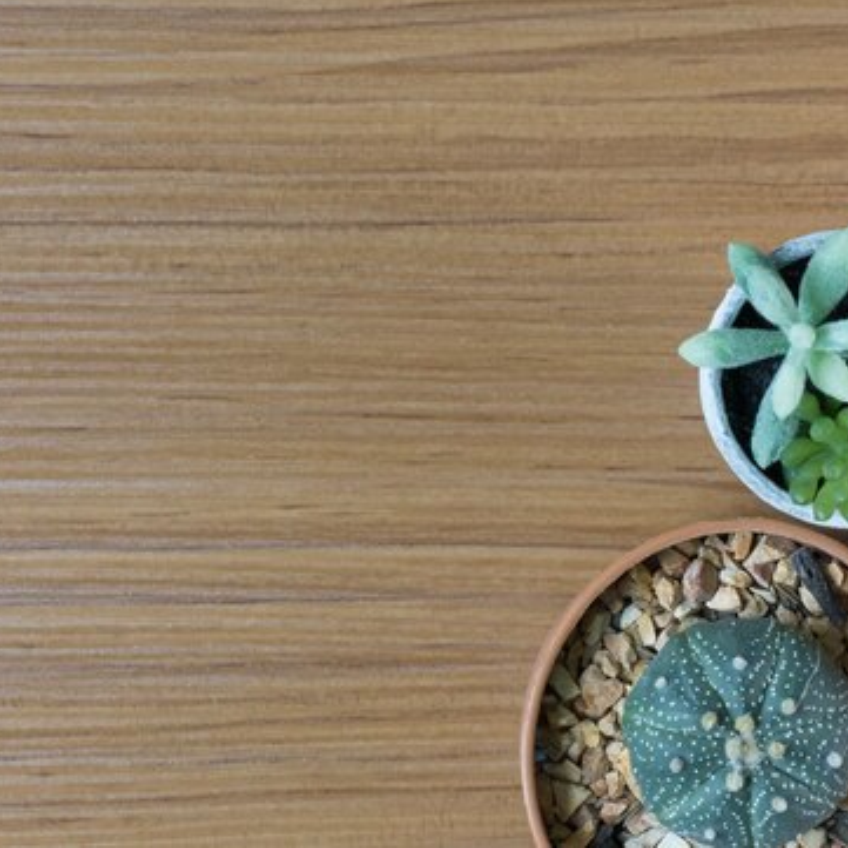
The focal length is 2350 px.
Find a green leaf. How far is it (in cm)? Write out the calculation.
Pixel: (734, 348)
Edge pixels: (682, 353), (785, 341)
Apparent span = √((785 - 682)² + (353 - 341)²) = 104 px
True span ≈ 2.2 cm
Depth = focal length × true span / apparent span = 2350 × 2.2 / 104 = 49.7 cm
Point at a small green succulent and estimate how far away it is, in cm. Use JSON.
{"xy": [802, 337], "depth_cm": 47.8}
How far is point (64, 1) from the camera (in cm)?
54.9
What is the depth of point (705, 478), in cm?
54.1
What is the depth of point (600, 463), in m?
0.541
